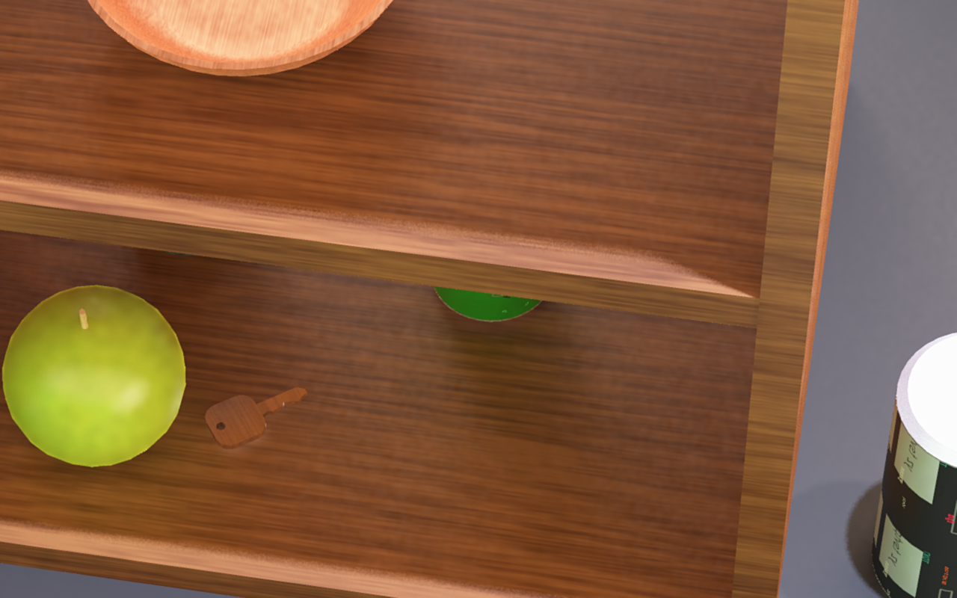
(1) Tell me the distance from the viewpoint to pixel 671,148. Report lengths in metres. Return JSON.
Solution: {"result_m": 1.15}
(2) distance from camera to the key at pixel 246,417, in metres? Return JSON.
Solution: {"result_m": 1.36}
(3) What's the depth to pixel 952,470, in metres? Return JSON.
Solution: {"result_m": 1.23}
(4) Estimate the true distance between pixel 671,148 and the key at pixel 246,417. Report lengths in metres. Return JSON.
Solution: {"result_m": 0.29}
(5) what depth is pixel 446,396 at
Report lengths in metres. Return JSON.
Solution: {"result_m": 1.37}
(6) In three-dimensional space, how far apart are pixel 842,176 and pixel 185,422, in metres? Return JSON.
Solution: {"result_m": 0.32}
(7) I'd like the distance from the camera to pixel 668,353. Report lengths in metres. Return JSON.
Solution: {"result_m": 1.38}
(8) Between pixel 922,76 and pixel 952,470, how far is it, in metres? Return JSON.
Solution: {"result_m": 0.32}
